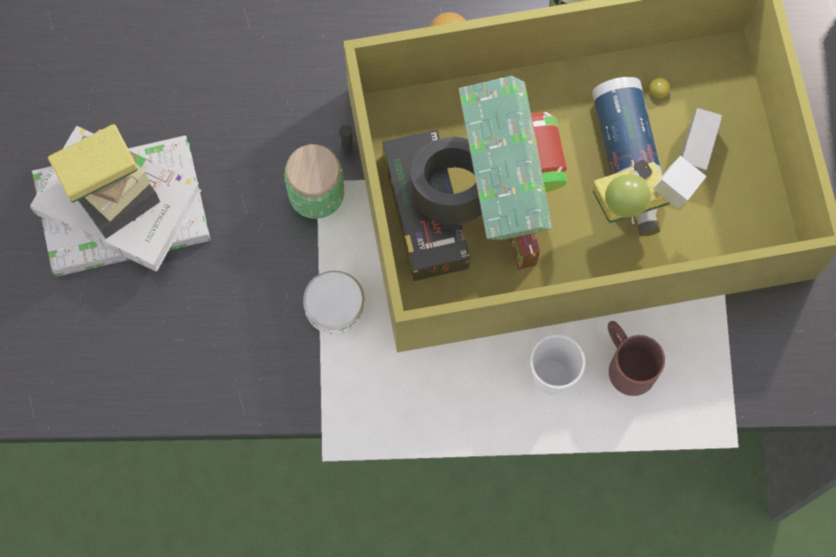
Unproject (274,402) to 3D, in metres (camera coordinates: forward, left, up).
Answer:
(2.312, 0.197, -0.171)

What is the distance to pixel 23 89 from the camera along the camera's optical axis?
243.8 cm

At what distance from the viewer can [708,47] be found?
8.060 ft

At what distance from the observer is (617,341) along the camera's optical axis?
2.312 metres

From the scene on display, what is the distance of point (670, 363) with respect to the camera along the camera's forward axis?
7.641 ft

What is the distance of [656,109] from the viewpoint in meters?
2.430

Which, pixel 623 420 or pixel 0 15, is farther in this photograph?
pixel 0 15

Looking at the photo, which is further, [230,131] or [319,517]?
[319,517]

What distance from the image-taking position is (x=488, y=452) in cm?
229.3

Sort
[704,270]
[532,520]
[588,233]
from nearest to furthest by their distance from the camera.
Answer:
[704,270] < [588,233] < [532,520]

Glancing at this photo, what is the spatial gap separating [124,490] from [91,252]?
950mm

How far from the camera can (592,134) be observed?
241.8 cm

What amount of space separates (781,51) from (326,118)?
649 mm

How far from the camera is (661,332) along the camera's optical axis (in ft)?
7.681

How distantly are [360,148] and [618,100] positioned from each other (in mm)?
370

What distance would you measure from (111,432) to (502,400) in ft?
1.766

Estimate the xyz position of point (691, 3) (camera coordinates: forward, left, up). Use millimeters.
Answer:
(2338, -380, 383)
